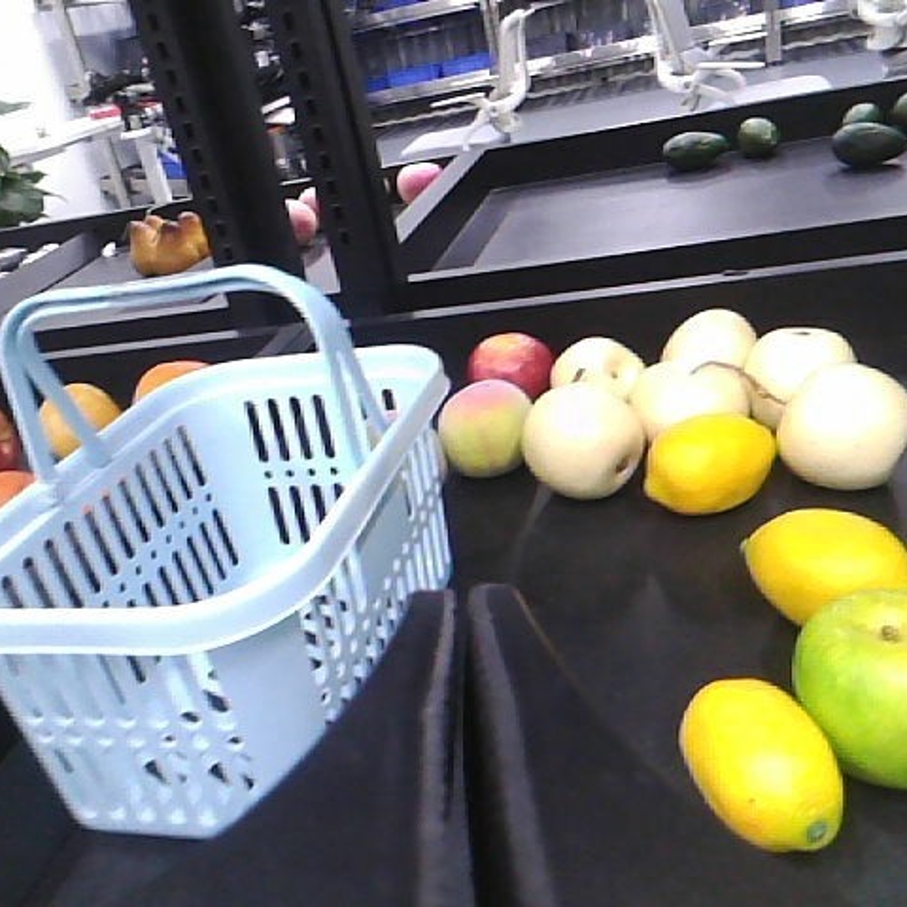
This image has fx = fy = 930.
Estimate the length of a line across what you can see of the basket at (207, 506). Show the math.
Physical size: about 28.8 cm
Edges: (96, 828), (287, 274)
Size in the image = sqrt((287 - 96)^2 + (828 - 274)^2) = 586 px
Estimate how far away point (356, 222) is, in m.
0.91
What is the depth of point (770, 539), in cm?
50.3
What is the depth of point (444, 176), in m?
1.49
